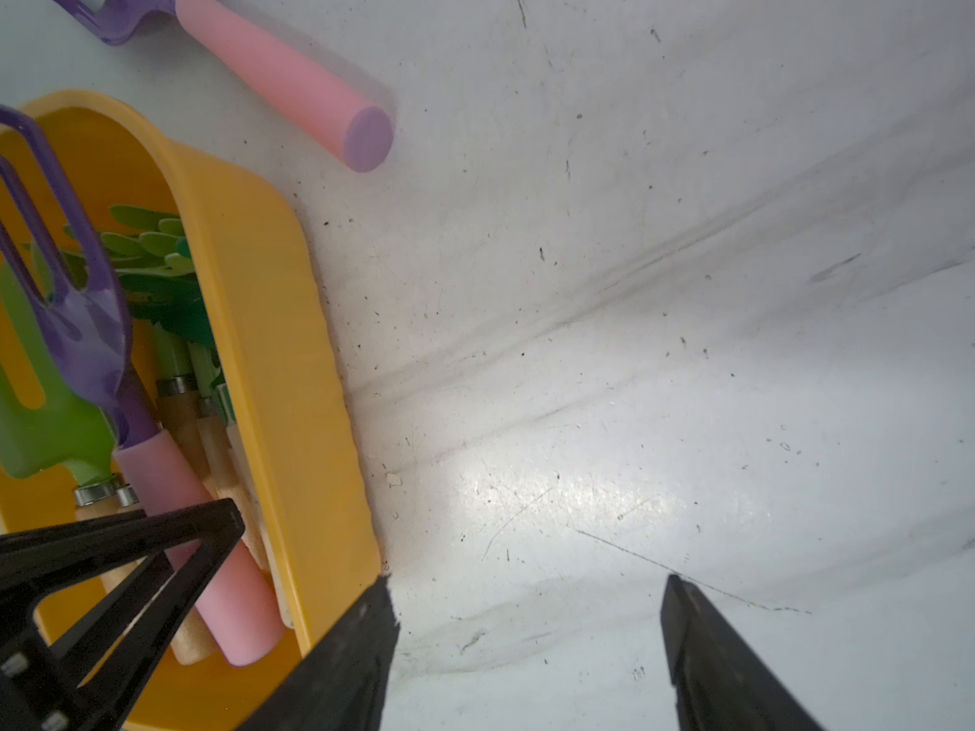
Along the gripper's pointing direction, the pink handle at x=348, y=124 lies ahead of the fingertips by 0.115 m.
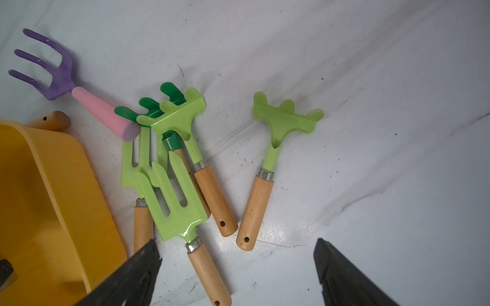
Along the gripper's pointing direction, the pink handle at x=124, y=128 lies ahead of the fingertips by 0.137 m.
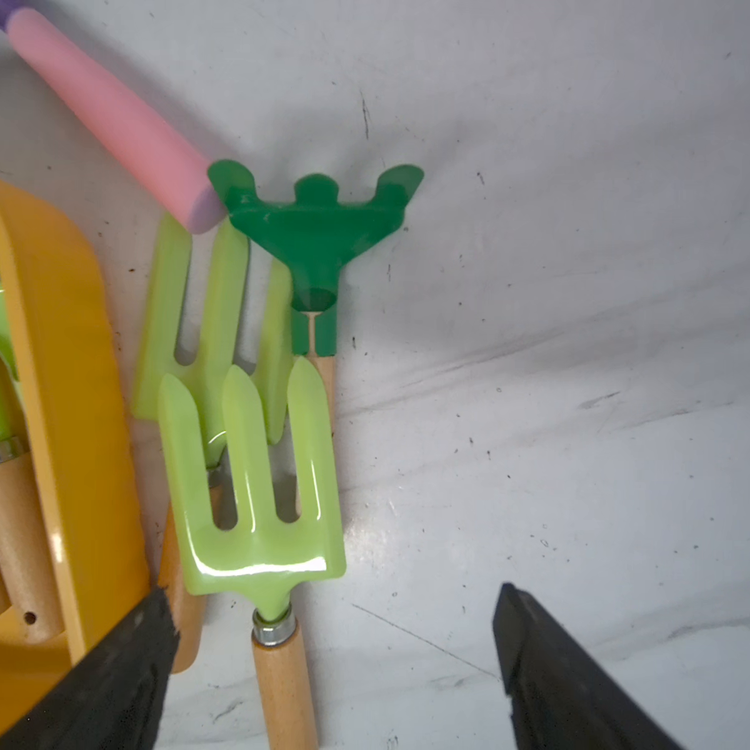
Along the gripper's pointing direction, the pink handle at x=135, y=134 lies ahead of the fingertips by 0.120 m.
